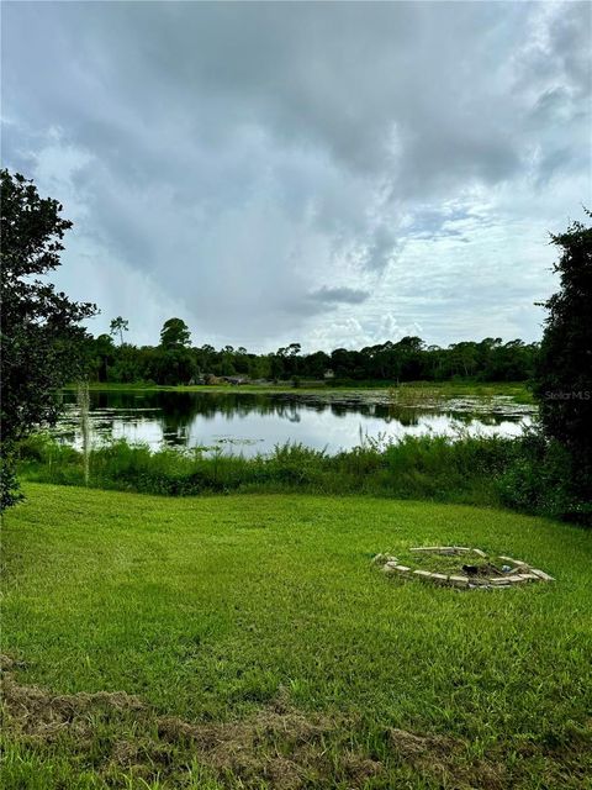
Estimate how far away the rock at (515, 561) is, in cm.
503.9
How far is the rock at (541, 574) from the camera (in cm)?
471.1
